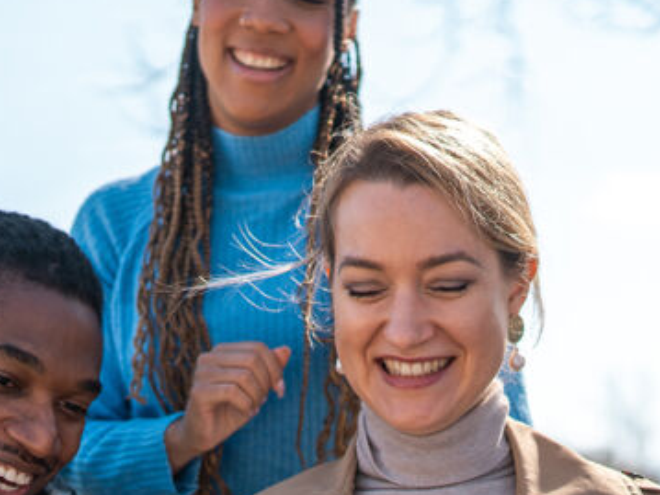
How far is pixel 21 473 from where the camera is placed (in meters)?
2.74

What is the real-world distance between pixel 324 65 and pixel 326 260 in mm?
795

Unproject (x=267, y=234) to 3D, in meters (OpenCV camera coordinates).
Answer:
(-0.13, -0.03, 3.40)

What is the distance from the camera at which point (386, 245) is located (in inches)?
101

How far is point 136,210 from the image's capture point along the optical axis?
3.56m

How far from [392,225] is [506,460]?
17.7 inches

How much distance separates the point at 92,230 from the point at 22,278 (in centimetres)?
71

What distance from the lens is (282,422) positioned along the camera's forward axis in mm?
3209

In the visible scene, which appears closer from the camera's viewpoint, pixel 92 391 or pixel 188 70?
pixel 92 391

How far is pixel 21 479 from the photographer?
108 inches

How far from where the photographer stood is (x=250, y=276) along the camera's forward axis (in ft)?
10.4

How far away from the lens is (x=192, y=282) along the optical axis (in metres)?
3.34

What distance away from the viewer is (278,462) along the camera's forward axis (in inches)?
126

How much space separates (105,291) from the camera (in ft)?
11.4

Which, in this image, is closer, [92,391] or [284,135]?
[92,391]

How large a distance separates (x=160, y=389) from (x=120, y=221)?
1.55ft

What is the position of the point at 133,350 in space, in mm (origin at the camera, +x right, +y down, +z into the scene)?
(-410, 217, 3309)

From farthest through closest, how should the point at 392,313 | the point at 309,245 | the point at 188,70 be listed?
the point at 188,70 → the point at 309,245 → the point at 392,313

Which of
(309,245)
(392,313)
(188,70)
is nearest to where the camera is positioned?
(392,313)

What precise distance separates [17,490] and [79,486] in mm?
347

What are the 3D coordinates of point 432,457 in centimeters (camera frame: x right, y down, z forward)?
(17, 35, 259)

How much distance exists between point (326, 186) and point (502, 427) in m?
0.54
